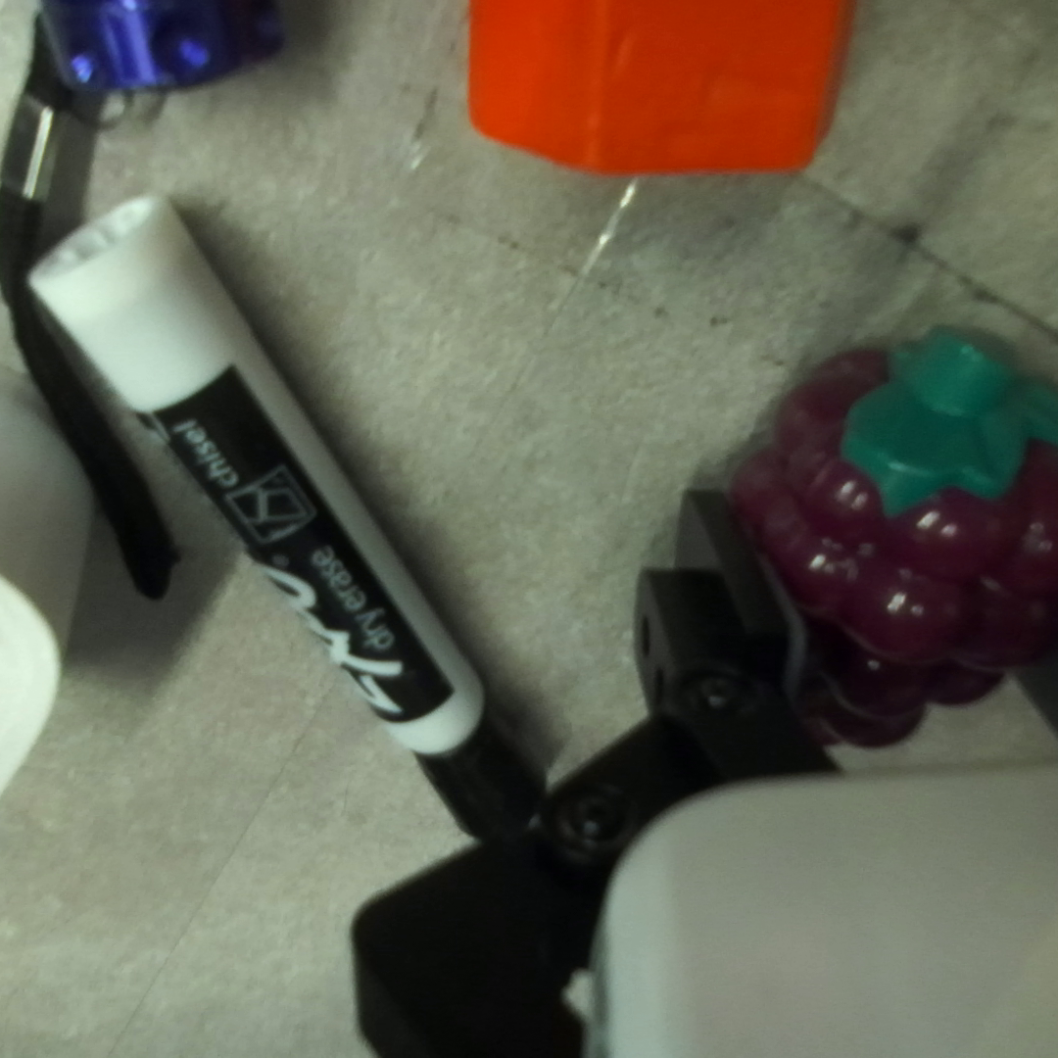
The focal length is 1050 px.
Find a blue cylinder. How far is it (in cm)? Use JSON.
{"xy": [138, 45], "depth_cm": 9.8}
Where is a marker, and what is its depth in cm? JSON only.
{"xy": [125, 284], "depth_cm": 11.7}
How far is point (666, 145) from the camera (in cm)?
9.9
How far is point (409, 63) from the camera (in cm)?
12.4
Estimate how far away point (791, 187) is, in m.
0.140
